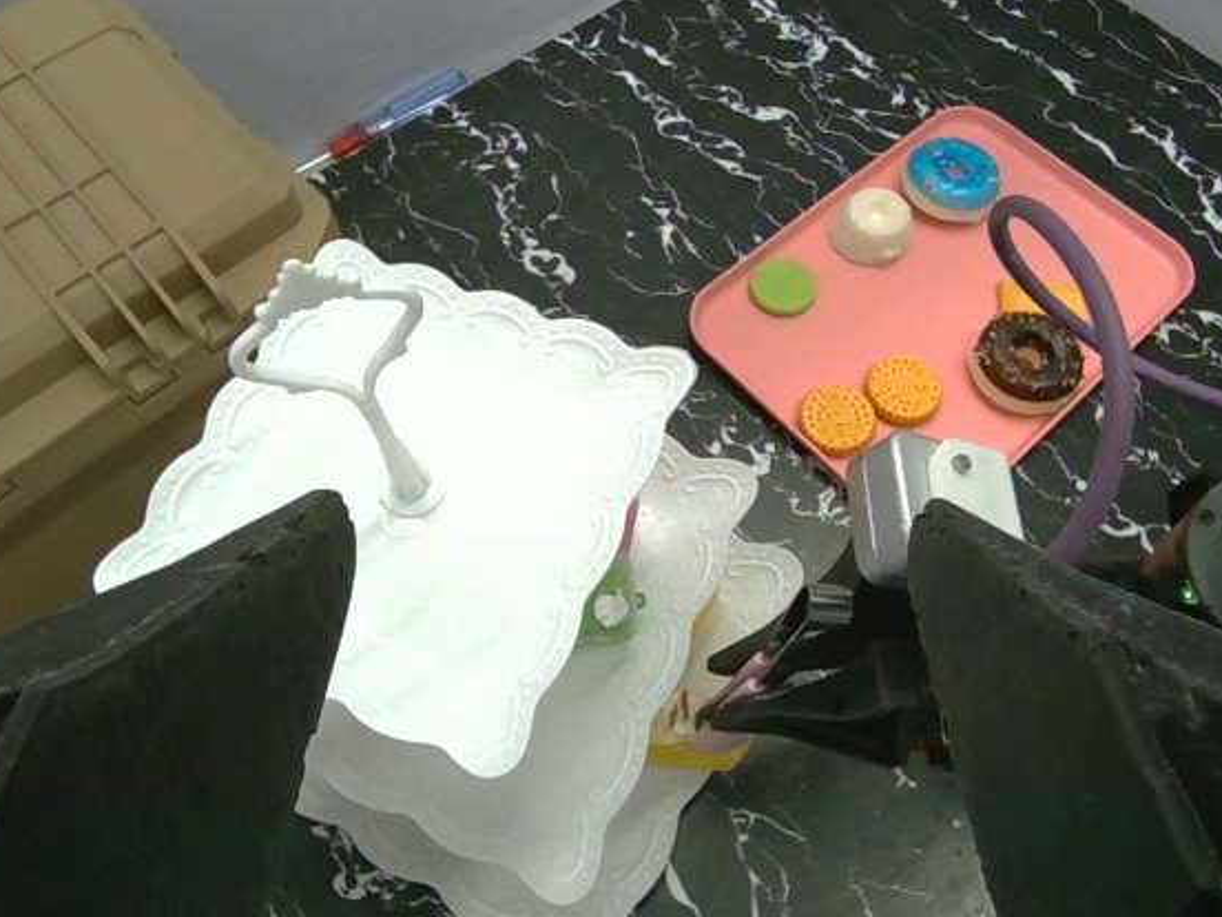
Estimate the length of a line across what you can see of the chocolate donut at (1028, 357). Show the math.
Actual span ≈ 6.4 cm
Edge pixels: (984, 333), (1071, 394)
Span in pixels = √((1071 − 984)² + (394 − 333)²) = 106 px
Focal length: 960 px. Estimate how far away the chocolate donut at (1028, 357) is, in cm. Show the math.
Depth = focal length × actual span / span in pixels = 960 × 6.4 / 106 = 58.0 cm
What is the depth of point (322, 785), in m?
0.49
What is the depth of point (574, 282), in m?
0.66
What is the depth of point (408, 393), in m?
0.33
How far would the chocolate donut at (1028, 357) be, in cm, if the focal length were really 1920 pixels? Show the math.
Depth = focal length × actual span / span in pixels = 1920 × 6.4 / 106 = 115.9 cm
